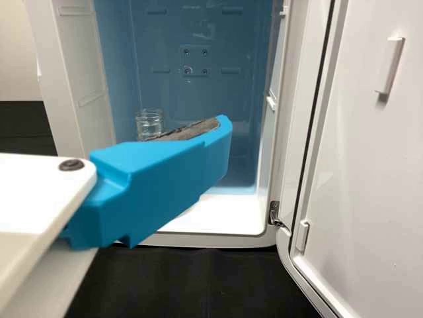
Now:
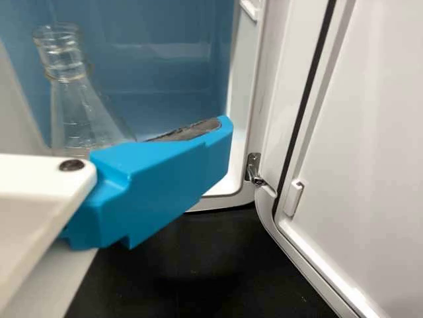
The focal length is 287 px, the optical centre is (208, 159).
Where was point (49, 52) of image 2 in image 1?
[143, 125]
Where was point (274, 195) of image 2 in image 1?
[289, 234]
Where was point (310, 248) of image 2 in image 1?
[317, 279]
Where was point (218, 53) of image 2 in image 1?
[255, 129]
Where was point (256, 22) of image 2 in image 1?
[274, 111]
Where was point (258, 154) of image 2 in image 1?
[278, 202]
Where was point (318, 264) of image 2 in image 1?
[322, 292]
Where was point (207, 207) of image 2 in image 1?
[237, 244]
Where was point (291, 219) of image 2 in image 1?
[302, 254]
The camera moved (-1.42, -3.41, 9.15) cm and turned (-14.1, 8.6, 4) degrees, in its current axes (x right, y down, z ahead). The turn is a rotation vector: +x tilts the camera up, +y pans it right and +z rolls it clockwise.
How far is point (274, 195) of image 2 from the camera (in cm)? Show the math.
In image 1: (289, 234)
Lens distortion: small
With the camera's turn undone = (289, 234) rotated by (14.1, -8.6, -4) degrees = (244, 157)
Disparity in y = 157 - 195 = -38 px
Pixels from centre = 157 - 159 = -2 px
Depth = (focal length * move down - pixels from centre * move ahead) / disparity = (287 * (-3.41) - (-2) * 9.15) / (-38) = (-978.67 - (-18.3)) / (-38) = -960.37 / (-38) = 25.3 cm
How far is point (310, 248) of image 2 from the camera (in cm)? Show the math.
In image 1: (317, 279)
Lens distortion: small
With the camera's turn undone = (317, 279) rotated by (14.1, -8.6, -4) degrees = (270, 194)
Disparity in y = 194 - 248 = -54 px
Pixels from centre = 194 - 159 = 35 px
Depth = (focal length * move down - pixels from centre * move ahead) / disparity = (287 * (-3.41) - 35 * 9.15) / (-54) = (-978.67 - 320.25) / (-54) = -1298.92 / (-54) = 24.1 cm
